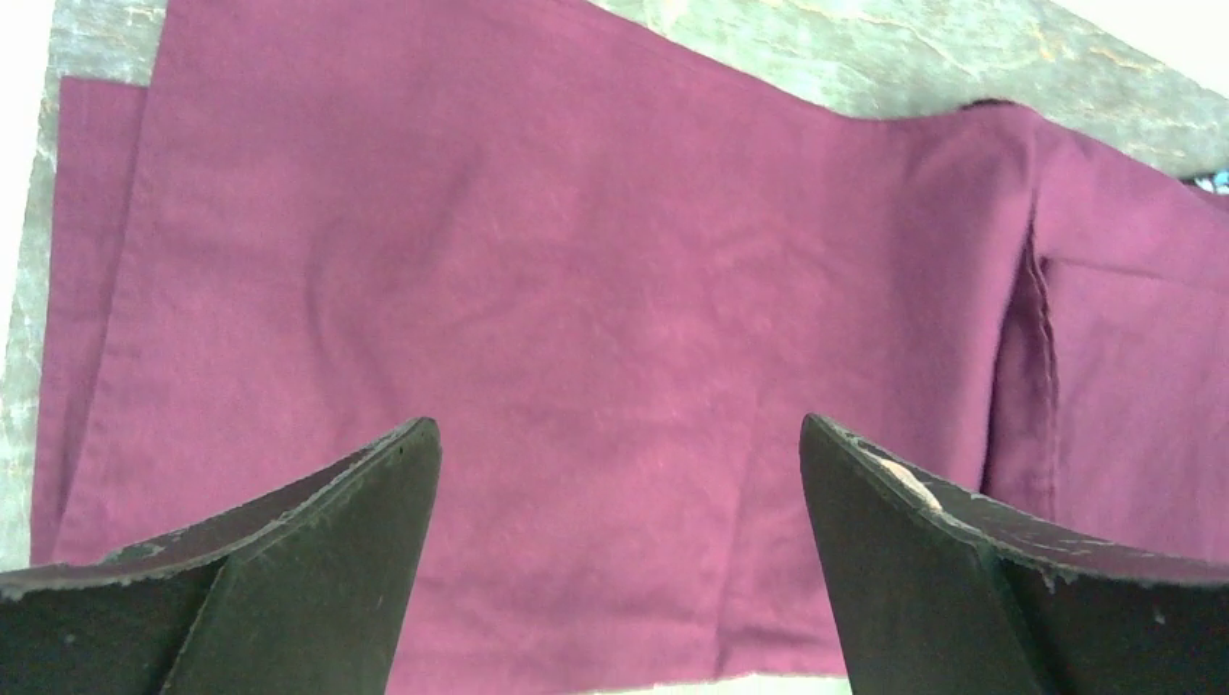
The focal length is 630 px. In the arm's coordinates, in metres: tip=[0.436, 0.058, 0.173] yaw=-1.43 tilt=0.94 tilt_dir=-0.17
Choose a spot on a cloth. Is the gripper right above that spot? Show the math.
Cloth: at (480, 217)
Spot straight below the gripper: (491, 389)
Gap right in the image: about -0.005 m
Gap up in the image: about 0.079 m
Image right, in the arm's axes = (cos(yaw), sin(yaw)) = (cos(-1.43), sin(-1.43)) = (0.140, -0.990)
Image up, in the arm's axes = (-sin(yaw), cos(yaw)) = (0.990, 0.140)
Move = gap right * image right + gap up * image up = -0.005 * (0.140, -0.990) + 0.079 * (0.990, 0.140) = (0.078, 0.016) m
Target = tip + move = (0.436, 0.058) + (0.078, 0.016) = (0.514, 0.074) m
Distance to move = sqrt(0.078^2 + 0.016^2) = 0.080 m
Lined up (within 0.02 m)? 0.080 >= 0.02, so no
